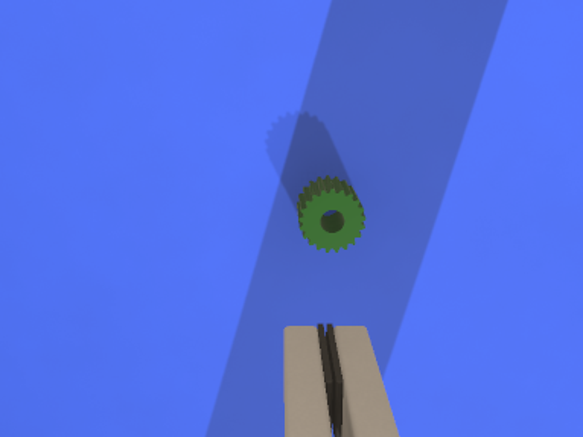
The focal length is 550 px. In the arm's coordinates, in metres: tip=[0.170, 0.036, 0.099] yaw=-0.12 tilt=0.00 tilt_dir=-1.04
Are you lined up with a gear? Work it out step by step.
Gear: at (332, 224)
Where the gripper would land: (306, 232)
Offset right in the image ≈ 0.010 m
Offset up in the image ≈ 0.009 m
Image right, in the arm's axes = (cos(yaw), sin(yaw)) = (cos(-0.12), sin(-0.12)) = (0.993, -0.120)
Image up, in the arm's axes = (-sin(yaw), cos(yaw)) = (0.120, 0.993)
Move = offset right · image right + offset up · image up = 0.010 · (0.993, -0.120) + 0.009 · (0.120, 0.993) = (0.011, 0.008) m
Goal = tip + move = (0.170, 0.036) + (0.011, 0.008) = (0.181, 0.044) m
Distance to move = √(0.011² + 0.008²) = 0.014 m
Lined up (within 0.02 m)? 0.014 < 0.02, so yes
